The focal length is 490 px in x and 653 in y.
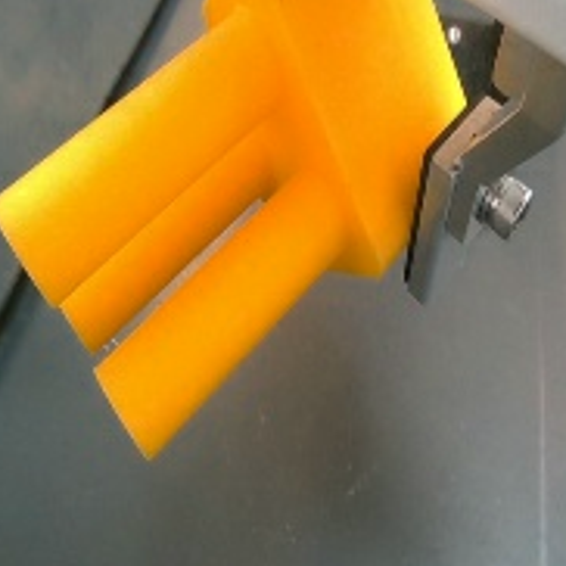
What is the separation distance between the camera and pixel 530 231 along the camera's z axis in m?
0.242

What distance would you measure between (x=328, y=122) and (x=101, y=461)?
0.152 meters

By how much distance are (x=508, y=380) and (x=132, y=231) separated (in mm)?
172

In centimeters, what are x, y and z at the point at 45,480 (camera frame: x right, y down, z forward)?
(-9.8, 6.2, 20.9)

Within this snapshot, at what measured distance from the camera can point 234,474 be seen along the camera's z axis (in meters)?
0.204

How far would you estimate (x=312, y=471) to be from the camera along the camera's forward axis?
20.2 centimetres

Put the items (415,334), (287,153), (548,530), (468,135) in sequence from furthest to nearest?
(415,334) → (548,530) → (287,153) → (468,135)

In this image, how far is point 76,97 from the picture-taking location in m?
0.277

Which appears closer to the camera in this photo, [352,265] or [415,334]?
[352,265]

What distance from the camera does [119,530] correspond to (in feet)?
0.650

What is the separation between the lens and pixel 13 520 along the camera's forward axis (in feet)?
0.666

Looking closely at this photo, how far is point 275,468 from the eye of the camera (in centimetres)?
20.3

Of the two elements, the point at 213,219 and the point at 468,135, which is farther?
the point at 213,219

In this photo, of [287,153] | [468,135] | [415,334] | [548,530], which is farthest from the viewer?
[415,334]

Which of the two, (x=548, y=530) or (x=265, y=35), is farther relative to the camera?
(x=548, y=530)

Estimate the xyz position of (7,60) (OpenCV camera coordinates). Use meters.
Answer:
(-0.142, -0.086, 0.257)

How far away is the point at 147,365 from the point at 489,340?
0.537ft

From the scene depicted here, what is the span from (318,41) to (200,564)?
151mm

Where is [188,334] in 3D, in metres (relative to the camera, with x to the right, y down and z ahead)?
(-0.023, 0.009, 0.119)

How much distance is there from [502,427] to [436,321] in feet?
0.149

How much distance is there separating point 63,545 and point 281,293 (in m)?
0.134

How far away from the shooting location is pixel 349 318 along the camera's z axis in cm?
22.9

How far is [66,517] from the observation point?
202mm
